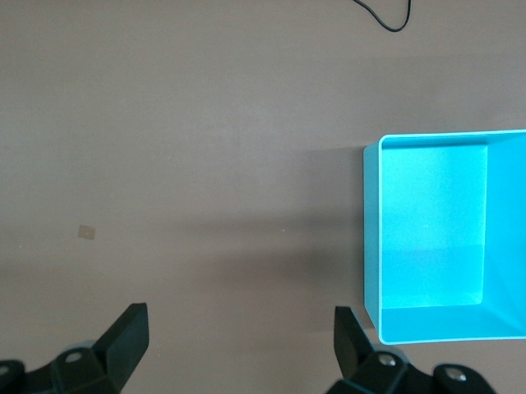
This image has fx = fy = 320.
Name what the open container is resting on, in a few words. A plain greyish-beige surface
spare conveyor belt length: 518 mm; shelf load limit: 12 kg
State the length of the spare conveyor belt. The spare conveyor belt is 518 mm long.
How far must the arm move sideways so the gripper is aligned with the bin at (371, 238)? Measure in cm. right: 18.6 centimetres
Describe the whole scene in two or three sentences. An empty bright blue rectangular bin sits at the right side of a plain greyish-beige surface, casting a soft shadow to its left. Two black gripper fingers reach in from the bottom edge, and a thin dark cable curves in at the top. A small brownish square mark is visible on the surface at the left.
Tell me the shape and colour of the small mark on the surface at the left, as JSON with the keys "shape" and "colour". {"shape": "roughly square", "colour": "brown"}
